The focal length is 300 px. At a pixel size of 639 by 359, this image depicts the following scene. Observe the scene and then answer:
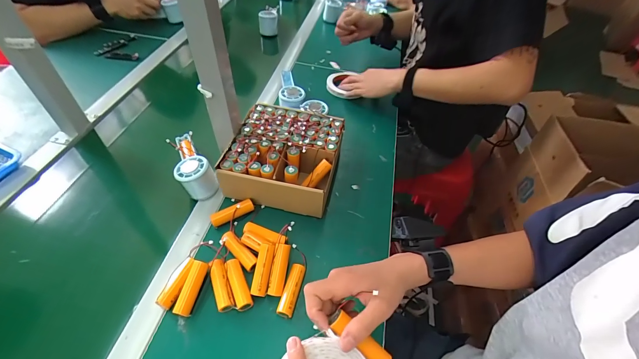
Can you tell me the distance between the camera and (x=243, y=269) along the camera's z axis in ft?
1.482

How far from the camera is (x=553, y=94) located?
922 mm

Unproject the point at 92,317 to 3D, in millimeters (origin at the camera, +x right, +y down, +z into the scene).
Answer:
(-751, 456, 1006)

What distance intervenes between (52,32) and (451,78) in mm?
1007

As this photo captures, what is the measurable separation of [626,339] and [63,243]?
1229mm

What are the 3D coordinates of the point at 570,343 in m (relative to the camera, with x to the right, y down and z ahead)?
(0.223, 0.146, 0.271)

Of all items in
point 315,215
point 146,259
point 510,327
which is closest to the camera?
point 510,327

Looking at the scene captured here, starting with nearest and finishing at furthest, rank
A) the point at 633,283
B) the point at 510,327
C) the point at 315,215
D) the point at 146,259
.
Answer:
the point at 633,283, the point at 510,327, the point at 315,215, the point at 146,259

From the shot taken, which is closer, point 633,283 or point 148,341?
point 633,283

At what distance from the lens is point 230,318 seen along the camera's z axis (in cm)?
41.2

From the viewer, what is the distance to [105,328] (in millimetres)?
1034

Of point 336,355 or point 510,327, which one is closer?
point 336,355

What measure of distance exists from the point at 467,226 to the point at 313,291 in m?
0.921

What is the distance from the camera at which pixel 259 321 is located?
0.413m

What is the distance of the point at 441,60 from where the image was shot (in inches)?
26.60

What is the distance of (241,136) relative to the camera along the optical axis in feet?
1.773

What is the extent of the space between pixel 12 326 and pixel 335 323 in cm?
106.6

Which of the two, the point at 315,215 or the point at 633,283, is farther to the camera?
the point at 315,215

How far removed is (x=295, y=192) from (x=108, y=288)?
3.114 feet

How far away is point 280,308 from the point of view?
41.0 centimetres

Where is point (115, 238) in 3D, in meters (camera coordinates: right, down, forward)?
(-0.686, 0.201, 1.024)

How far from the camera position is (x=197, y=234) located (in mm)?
491

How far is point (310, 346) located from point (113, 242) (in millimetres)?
1003
